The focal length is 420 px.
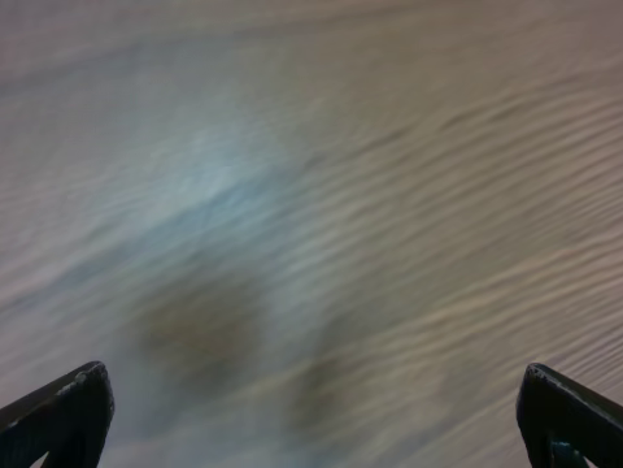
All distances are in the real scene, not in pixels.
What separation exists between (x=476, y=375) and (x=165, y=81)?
278mm

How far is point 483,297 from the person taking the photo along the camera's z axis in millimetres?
293

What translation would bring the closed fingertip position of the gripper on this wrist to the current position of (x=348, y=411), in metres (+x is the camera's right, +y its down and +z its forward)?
(0.023, 0.077, 0.169)

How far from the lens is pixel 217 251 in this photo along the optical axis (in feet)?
0.832

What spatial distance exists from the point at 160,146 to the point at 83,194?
0.167ft

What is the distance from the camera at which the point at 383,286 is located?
0.907 feet

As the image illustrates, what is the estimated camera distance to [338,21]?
0.932 feet

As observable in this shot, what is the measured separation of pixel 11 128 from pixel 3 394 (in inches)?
5.69

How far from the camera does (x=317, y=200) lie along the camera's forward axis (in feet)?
0.888

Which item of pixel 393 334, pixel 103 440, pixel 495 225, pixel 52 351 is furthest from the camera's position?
pixel 495 225

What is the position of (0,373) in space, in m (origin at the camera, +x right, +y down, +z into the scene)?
(-0.165, 0.074, 0.223)

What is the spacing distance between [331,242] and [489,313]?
124mm

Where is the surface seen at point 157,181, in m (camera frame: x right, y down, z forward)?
(-0.091, -0.031, 0.249)

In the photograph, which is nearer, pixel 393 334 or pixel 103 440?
pixel 103 440

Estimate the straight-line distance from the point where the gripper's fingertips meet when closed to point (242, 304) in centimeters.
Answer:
16.5

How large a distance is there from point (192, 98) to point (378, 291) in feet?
0.554

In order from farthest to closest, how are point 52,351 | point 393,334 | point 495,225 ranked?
point 495,225 → point 393,334 → point 52,351

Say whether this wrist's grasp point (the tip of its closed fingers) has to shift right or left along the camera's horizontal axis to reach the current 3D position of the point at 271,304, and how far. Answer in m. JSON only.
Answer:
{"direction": "left", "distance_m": 0.024}

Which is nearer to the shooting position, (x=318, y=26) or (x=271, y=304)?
(x=271, y=304)

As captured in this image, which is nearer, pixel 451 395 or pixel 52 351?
pixel 52 351

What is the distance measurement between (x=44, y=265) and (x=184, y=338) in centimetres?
8.7

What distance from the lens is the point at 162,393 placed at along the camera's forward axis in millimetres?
240

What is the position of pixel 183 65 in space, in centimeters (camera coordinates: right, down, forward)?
(-7.9, -10.3, 25.8)

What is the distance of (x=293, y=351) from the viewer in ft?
0.851

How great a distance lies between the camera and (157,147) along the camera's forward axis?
0.251 metres

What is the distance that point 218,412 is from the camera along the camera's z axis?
9.70 inches

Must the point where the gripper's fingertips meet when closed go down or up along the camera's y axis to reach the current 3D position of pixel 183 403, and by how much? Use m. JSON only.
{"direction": "down", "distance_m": 0.063}
